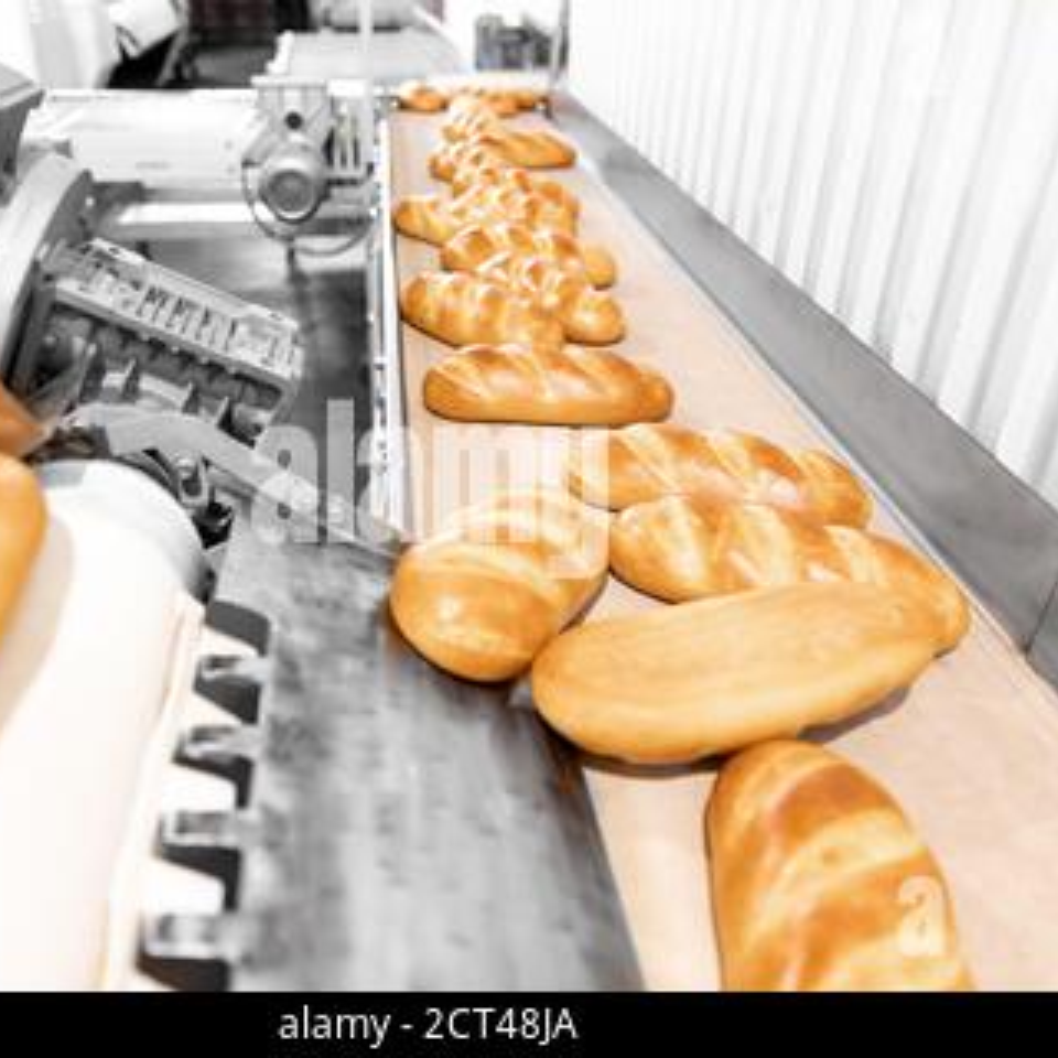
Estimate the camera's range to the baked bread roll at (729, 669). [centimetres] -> I'd estimate 66.6cm.
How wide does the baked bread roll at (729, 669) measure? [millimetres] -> 95mm or so.
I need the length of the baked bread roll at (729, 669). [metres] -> 0.255m or so.
